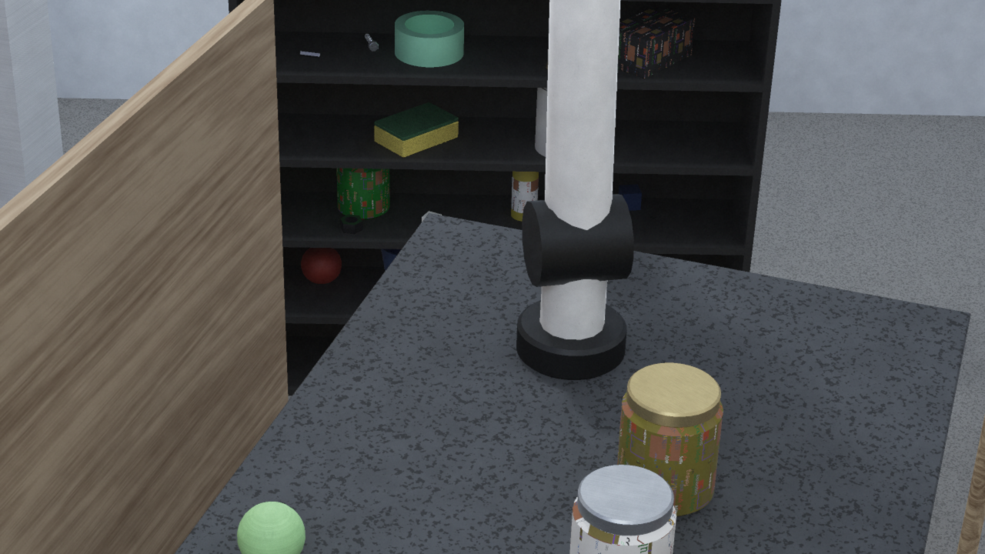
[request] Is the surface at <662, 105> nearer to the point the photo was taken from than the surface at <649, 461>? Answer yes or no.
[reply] No.
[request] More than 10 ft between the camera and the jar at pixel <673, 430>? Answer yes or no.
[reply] No.
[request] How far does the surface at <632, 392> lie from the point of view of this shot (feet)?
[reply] 5 ft.
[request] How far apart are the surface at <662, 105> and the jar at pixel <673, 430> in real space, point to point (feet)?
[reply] 5 ft.
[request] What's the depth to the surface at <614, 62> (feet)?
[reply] 5 ft.
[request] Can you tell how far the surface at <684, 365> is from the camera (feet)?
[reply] 5 ft.
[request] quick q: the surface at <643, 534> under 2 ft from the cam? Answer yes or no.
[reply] No.
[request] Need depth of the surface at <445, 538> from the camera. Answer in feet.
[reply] 5 ft.
